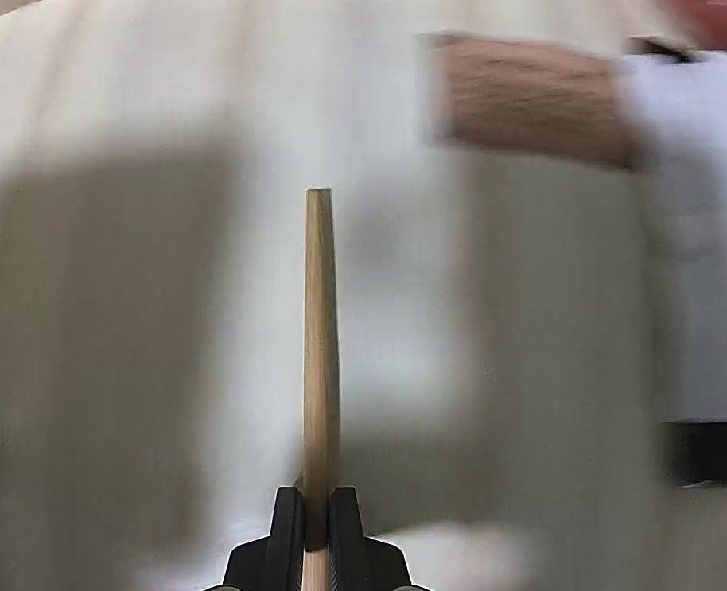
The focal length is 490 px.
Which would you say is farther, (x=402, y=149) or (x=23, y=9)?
(x=23, y=9)

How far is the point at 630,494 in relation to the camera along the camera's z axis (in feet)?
0.34

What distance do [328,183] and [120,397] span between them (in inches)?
3.07

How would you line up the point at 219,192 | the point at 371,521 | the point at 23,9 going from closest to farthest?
the point at 371,521 < the point at 219,192 < the point at 23,9

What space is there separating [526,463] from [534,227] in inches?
2.31

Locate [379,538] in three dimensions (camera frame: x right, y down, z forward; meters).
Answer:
(0.004, 0.056, 0.105)

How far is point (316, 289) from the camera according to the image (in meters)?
0.12

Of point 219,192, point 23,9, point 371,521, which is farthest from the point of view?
point 23,9

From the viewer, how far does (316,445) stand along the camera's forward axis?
111 mm

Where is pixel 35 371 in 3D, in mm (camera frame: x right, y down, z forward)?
(-94, 19, 118)

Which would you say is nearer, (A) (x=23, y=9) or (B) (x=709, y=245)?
(B) (x=709, y=245)

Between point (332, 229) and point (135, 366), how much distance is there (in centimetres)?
6.2

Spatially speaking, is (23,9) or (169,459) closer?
(169,459)

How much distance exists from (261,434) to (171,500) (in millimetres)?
30

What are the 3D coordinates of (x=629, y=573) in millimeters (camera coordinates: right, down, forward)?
(73, 69, 100)

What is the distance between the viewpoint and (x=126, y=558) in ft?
0.34

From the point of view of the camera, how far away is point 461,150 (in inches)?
4.97

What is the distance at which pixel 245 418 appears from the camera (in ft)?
0.37

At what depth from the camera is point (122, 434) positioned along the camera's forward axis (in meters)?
0.11

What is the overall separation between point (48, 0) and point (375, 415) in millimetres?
219

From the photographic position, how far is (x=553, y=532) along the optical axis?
10.4 cm

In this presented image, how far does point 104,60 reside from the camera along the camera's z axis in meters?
0.14

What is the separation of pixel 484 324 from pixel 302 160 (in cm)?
6.3
